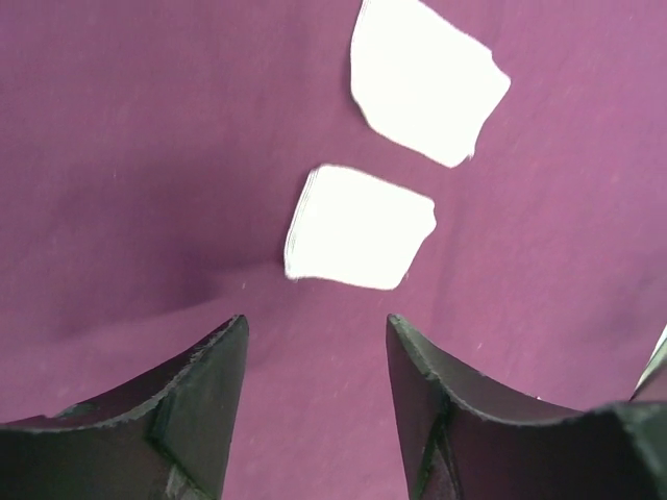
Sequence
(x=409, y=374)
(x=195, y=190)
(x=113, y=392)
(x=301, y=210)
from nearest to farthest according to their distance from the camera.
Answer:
(x=113, y=392)
(x=409, y=374)
(x=195, y=190)
(x=301, y=210)

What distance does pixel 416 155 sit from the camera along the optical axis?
17.8cm

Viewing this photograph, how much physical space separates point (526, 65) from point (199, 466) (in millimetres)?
203

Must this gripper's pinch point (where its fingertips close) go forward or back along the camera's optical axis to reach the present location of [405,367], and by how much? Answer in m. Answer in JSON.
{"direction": "back", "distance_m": 0.038}

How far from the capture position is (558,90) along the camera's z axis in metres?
0.20

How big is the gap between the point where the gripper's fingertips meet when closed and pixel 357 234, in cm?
4.8

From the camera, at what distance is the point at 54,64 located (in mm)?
111

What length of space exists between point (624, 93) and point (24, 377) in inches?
12.32

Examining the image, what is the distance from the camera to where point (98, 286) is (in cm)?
14.0

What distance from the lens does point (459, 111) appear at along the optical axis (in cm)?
17.9

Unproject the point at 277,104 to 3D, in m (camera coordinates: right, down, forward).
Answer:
(-0.022, -0.052, 0.142)

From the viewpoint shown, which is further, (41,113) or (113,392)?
(41,113)

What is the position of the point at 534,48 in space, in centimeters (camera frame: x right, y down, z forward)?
(8.9, -9.4, 18.4)

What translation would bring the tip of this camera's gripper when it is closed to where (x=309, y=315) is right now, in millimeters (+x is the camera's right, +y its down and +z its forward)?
(-6, 4, 40)

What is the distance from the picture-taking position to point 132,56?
0.387 ft

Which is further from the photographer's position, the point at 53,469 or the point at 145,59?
the point at 145,59

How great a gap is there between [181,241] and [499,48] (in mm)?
155

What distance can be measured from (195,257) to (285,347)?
2.50 inches

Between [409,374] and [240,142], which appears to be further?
[240,142]

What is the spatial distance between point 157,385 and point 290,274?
3.64 inches

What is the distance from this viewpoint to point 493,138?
0.639 feet

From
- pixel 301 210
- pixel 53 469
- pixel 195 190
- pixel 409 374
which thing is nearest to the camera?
pixel 53 469

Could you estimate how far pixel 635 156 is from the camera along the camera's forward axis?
0.26 metres

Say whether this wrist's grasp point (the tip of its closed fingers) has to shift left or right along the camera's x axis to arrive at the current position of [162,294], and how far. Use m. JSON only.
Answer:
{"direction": "left", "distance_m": 0.059}

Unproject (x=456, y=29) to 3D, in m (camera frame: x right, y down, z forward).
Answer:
(0.047, -0.090, 0.162)

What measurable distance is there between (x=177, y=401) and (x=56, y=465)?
3.2 cm

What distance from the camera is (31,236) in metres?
0.12
